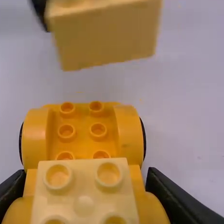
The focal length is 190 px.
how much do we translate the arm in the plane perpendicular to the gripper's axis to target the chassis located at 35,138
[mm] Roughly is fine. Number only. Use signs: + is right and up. [-23, +26]
